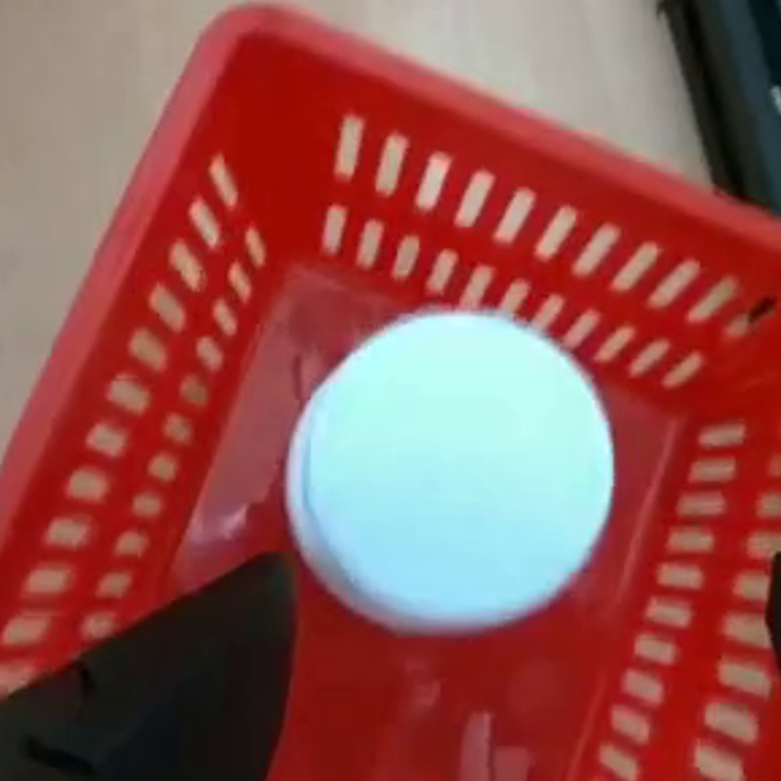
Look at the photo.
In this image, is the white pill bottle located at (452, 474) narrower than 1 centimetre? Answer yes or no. No
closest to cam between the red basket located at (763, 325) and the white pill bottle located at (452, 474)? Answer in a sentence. The red basket located at (763, 325) and the white pill bottle located at (452, 474) differ in depth, and the closer of them is the white pill bottle.
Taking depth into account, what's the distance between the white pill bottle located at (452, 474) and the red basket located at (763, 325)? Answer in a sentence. The real-world distance between the white pill bottle located at (452, 474) and the red basket located at (763, 325) is approximately 2.8 inches.
